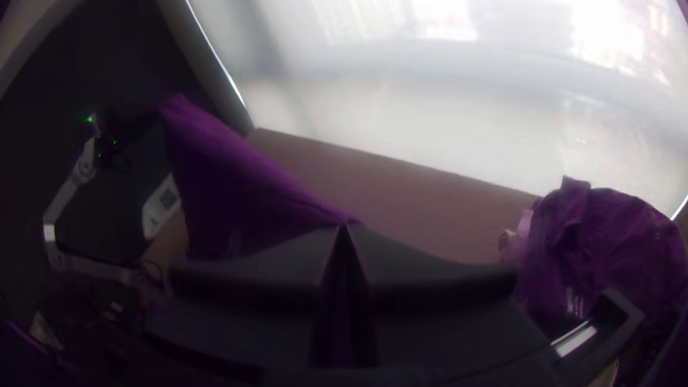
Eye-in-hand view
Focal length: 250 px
> Would the point at (534,178) be farther from the viewpoint than the point at (143,69)?
No.
> Calculate the distance from the point at (542,221) to the point at (401,94). Report lengths in cm.
45.3 centimetres.
> Which is farther from the spot the photo was taken from, the point at (212,43) or the point at (434,141)?
The point at (212,43).
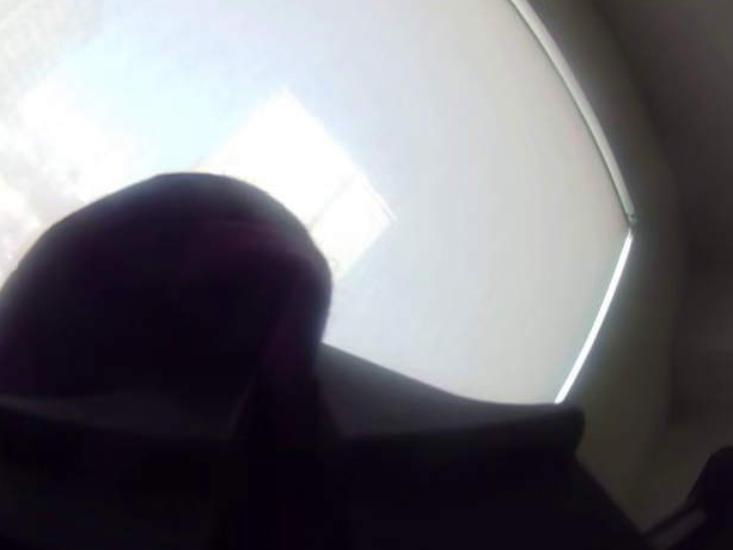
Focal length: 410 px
> Would the point at (618,343) be farther from the viewpoint than the point at (438,66)?
Yes.
> Calculate the distance from the point at (438,66) to the point at (227,103). Report lengths in cm.
31.9 centimetres.
> Which is farther from the spot the photo was taken from, the point at (16,31) or the point at (441,1)?
The point at (441,1).
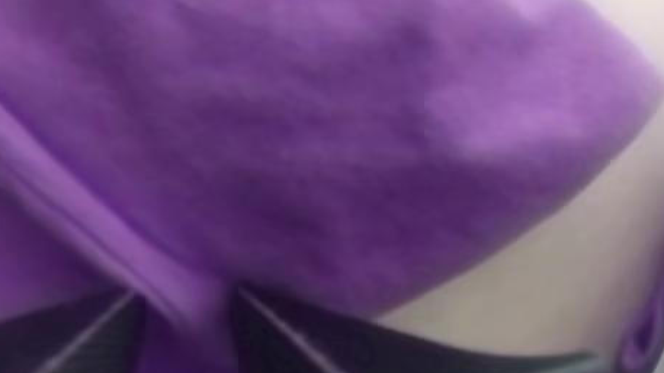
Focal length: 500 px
> Calculate the distance from the shirt at (310,51) to the point at (57,203). Report lengths in cm.
6.6 centimetres.
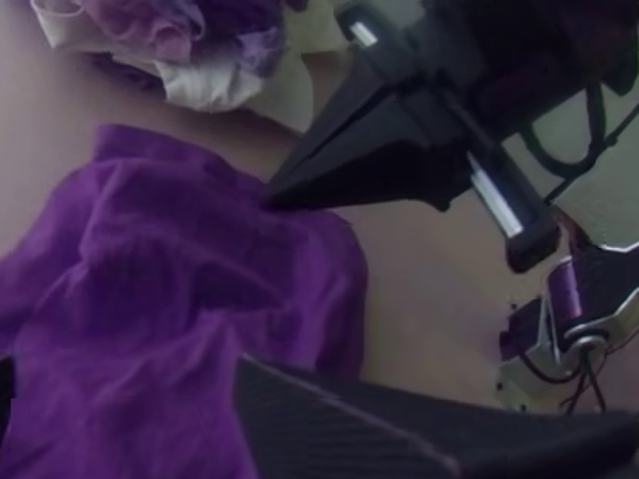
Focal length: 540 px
> Calculate the distance from the point at (13,219) to the shirt at (152,284). Report lengths in cm.
13.0 centimetres.
